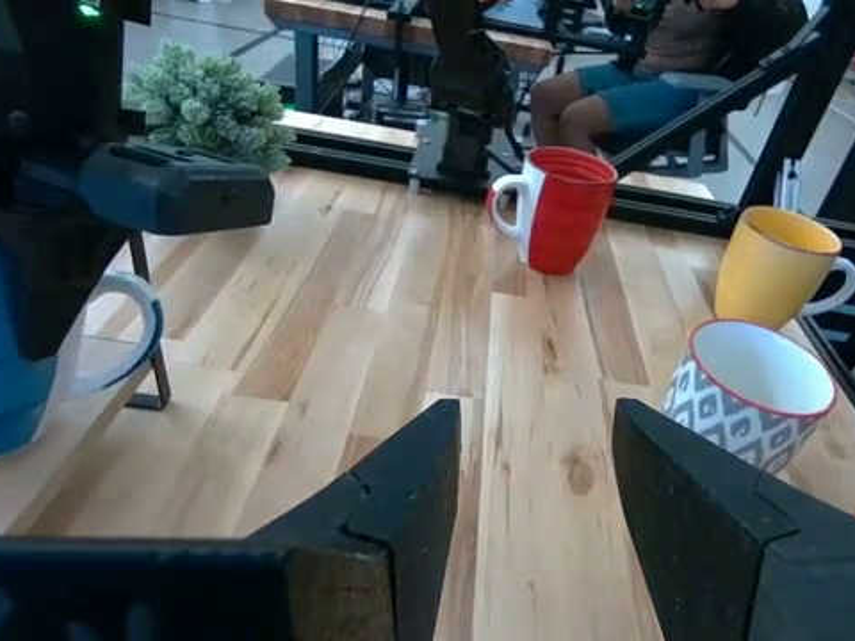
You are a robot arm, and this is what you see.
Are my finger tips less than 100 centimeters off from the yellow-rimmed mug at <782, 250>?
Yep

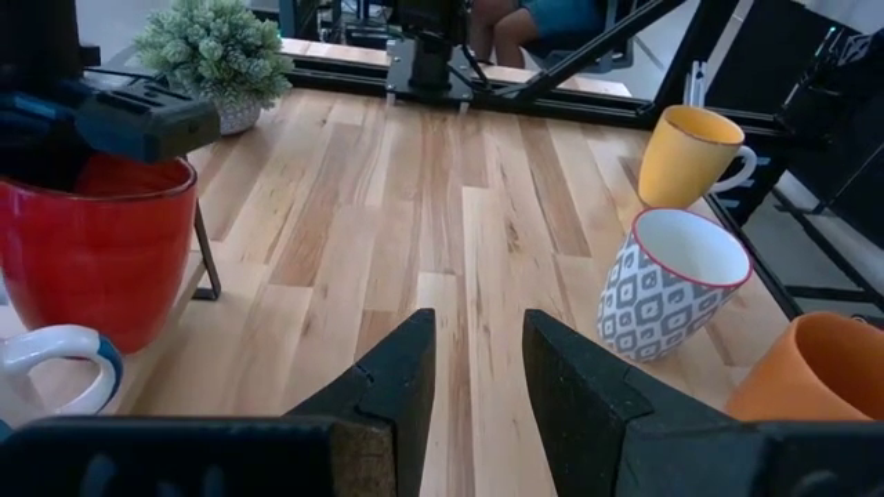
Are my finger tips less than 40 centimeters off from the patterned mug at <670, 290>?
Yep

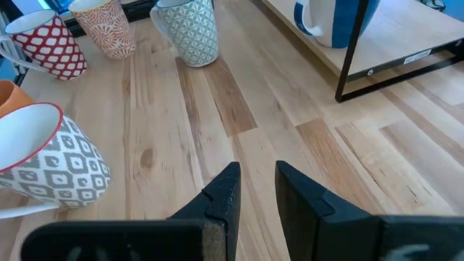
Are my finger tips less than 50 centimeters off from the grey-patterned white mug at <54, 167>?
Yep

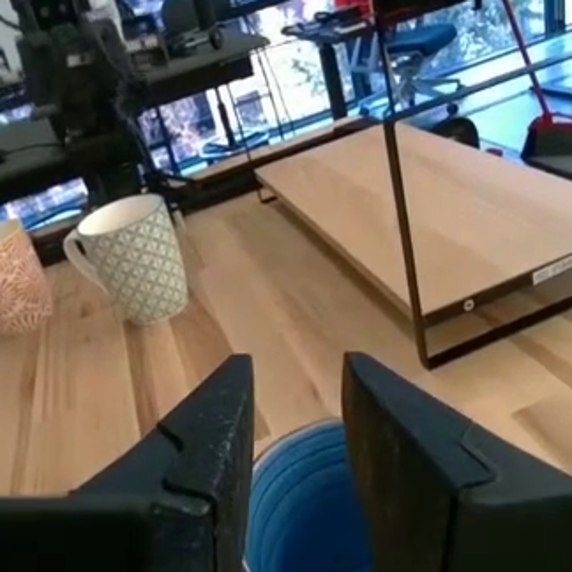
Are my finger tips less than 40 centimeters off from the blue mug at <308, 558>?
Yep

